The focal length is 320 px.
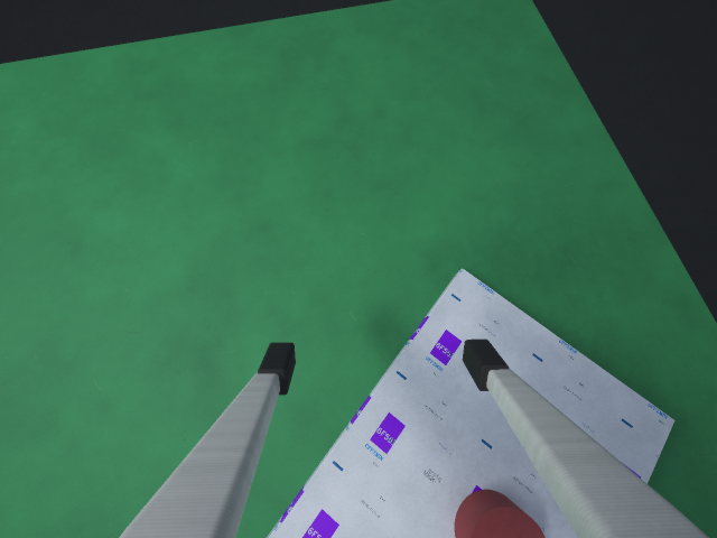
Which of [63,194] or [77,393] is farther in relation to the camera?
[63,194]

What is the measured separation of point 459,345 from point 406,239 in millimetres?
78

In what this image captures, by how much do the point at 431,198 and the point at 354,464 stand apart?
0.576ft

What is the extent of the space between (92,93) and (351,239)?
0.767 ft

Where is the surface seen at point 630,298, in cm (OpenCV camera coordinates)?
(18.2, 2.0, 21.3)

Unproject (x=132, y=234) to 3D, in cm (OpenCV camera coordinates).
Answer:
(-15.3, -2.3, 21.5)

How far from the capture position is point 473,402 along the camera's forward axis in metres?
0.182

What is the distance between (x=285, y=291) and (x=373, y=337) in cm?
6.4

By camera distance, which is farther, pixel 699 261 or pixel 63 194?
pixel 699 261

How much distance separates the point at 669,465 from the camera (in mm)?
185

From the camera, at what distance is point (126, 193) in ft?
0.732

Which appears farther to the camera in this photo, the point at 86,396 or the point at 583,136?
the point at 583,136

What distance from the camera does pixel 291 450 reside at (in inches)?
7.14

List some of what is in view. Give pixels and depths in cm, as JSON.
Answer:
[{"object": "book", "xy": [462, 430], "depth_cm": 17.8}]

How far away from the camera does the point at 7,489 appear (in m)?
0.172

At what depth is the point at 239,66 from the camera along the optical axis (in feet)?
0.845

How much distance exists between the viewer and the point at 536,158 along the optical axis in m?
0.242

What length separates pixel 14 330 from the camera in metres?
0.195
